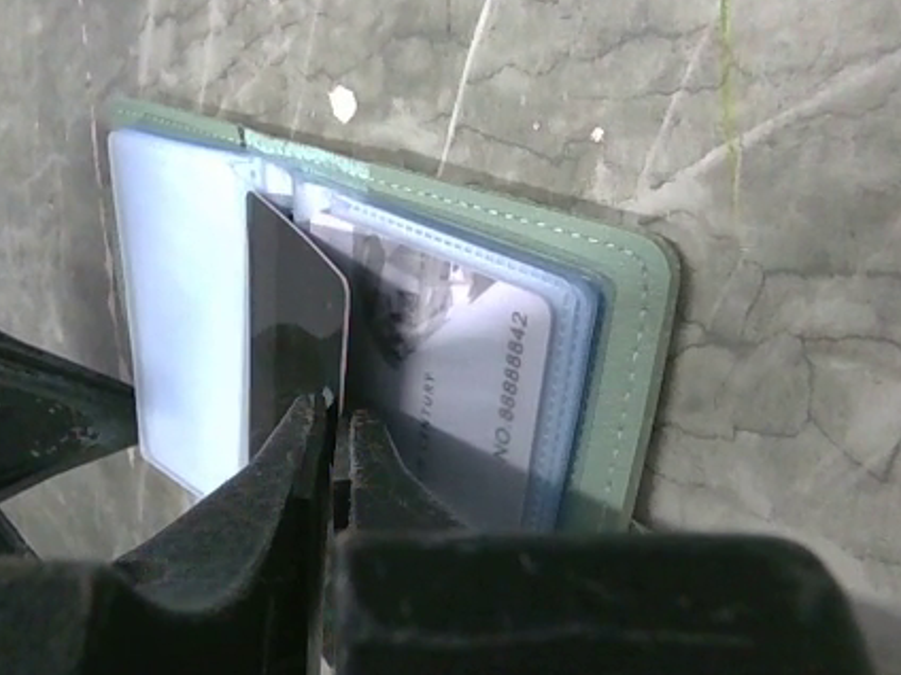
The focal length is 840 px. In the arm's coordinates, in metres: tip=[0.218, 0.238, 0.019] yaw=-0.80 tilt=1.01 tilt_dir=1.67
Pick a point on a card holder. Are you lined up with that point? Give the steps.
Card holder: pixel (198, 385)
Where the gripper would land if it went straight down: (404, 392)
Offset right in the image ≈ -0.065 m
Offset up in the image ≈ -0.018 m
Image right, in the arm's axes = (cos(yaw), sin(yaw)) = (cos(-0.80), sin(-0.80)) = (0.697, -0.717)
Image up, in the arm's axes = (-sin(yaw), cos(yaw)) = (0.717, 0.697)
Move = offset right × image right + offset up × image up = -0.065 × (0.697, -0.717) + (-0.018) × (0.717, 0.697) = (-0.058, 0.034) m
New position = tip + move = (0.218, 0.238) + (-0.058, 0.034) = (0.160, 0.272) m
Length of the move = √((-0.058)² + 0.034²) = 0.067 m
Lined up (within 0.02 m)? 0.067 ≥ 0.02, so no
